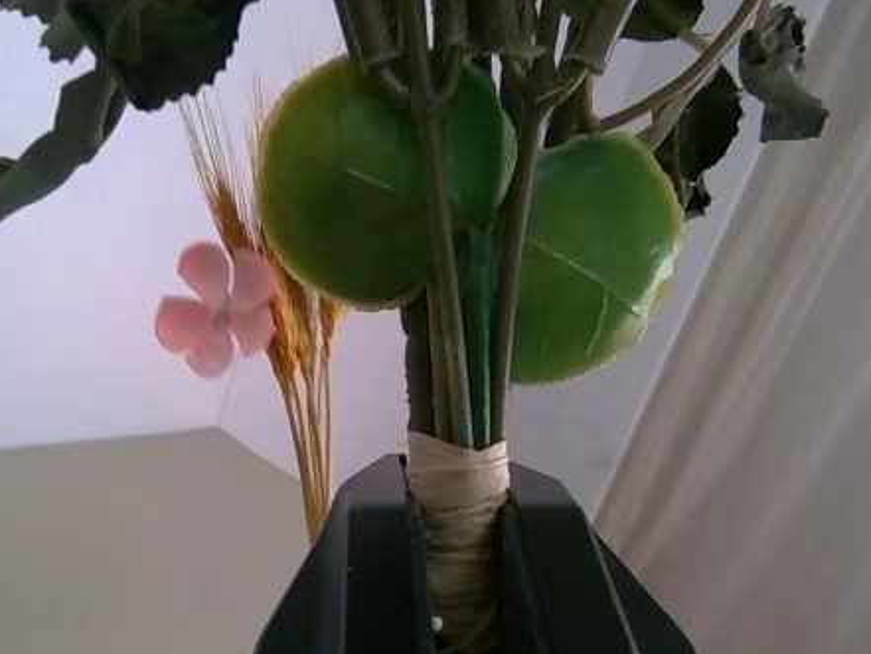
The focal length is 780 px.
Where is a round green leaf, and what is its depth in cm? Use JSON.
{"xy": [607, 218], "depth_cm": 8.4}
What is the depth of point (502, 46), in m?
0.07
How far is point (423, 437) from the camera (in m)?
0.08
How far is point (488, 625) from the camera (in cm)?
8.0
